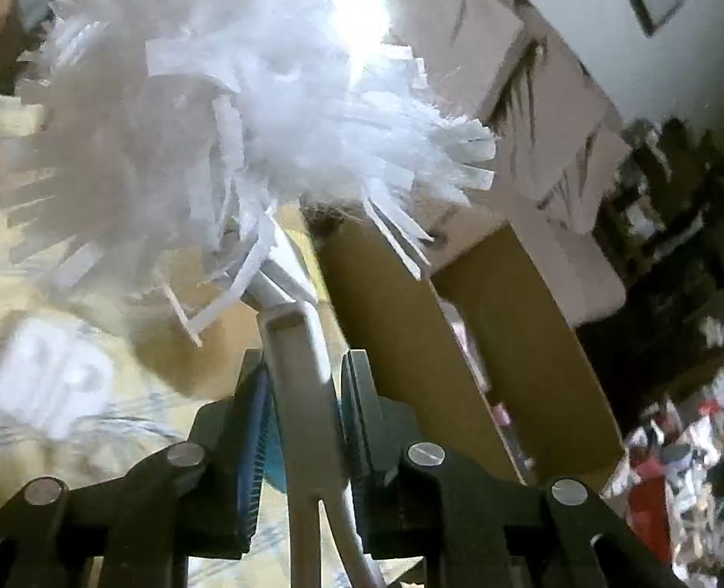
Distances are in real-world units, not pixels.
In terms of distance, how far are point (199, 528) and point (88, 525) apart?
0.064 feet

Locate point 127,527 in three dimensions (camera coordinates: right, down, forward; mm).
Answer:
(-35, 38, 61)

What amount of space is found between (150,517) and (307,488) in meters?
0.048

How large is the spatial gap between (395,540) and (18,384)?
0.270 m

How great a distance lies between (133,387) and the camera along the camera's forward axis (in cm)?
28.6

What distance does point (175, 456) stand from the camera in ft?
0.265

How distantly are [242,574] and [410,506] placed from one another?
0.818 feet

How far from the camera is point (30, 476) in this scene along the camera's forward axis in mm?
213

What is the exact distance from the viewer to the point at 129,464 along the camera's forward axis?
0.849 ft

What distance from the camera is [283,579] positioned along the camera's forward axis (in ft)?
0.904

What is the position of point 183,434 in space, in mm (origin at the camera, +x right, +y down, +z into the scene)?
(-119, 98, 294)

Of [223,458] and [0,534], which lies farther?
[223,458]

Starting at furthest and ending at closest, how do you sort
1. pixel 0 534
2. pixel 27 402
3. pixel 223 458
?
pixel 27 402 > pixel 223 458 > pixel 0 534

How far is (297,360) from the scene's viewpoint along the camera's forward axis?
109 millimetres

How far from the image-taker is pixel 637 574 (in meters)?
0.062

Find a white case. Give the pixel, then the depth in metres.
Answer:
(49, 380), 0.248 metres

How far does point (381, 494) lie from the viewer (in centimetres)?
7.9

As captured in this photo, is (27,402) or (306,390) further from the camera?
(27,402)

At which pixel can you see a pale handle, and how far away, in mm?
(300,365), 109 mm
